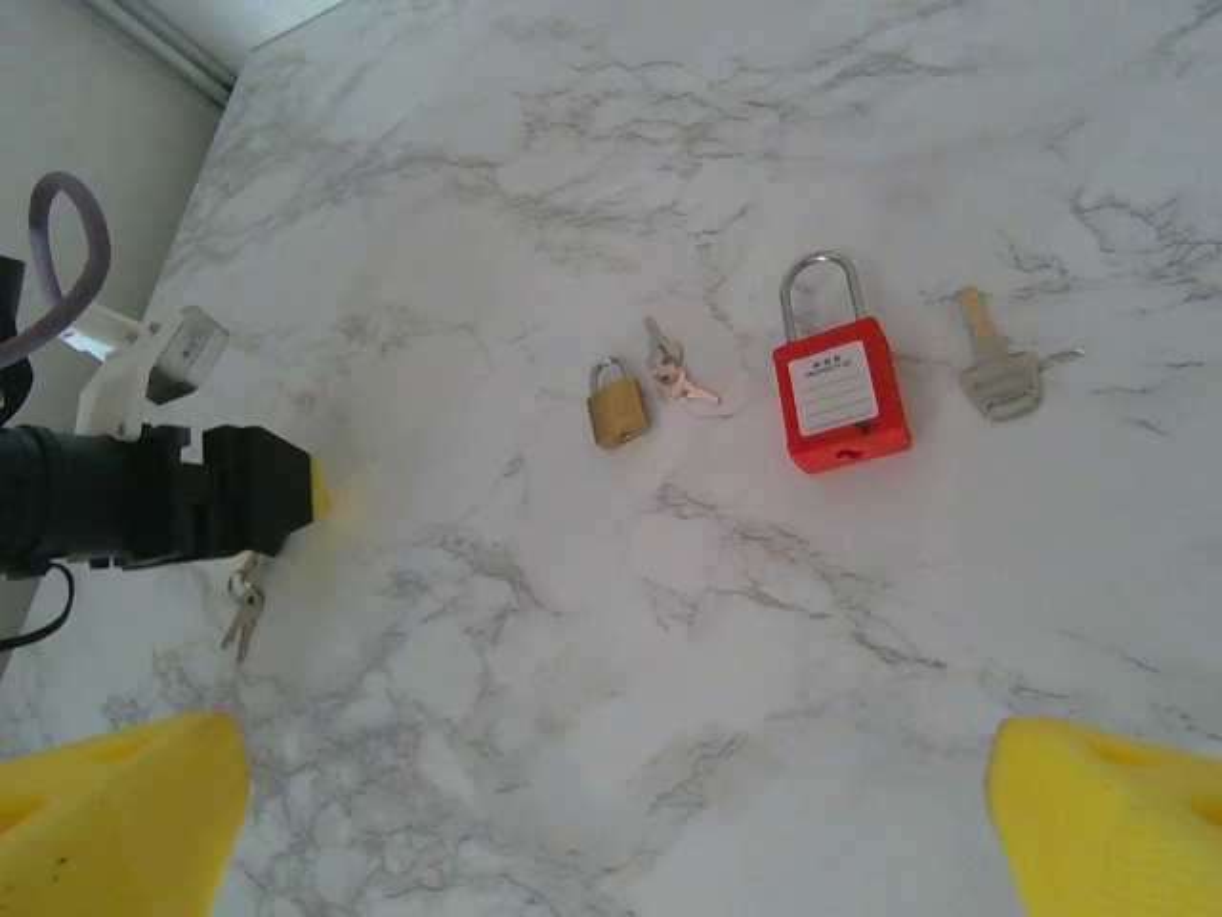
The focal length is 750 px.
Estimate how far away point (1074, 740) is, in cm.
8.1
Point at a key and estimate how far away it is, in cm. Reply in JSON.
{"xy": [1003, 381], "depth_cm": 25.0}
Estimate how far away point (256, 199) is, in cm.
60.8
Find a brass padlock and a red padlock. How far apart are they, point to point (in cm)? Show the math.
Brass padlock: at (617, 402), depth ≈ 32.3 cm
Red padlock: at (842, 405), depth ≈ 25.7 cm
Difference in the image plane ≈ 7.7 cm
Depth difference = 32.3 - 25.7 = 6.6 cm
Distance = √(difference in the image plane² + depth difference²) = √(7.7² + 6.6²) = 10.1 cm
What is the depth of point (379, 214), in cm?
49.8
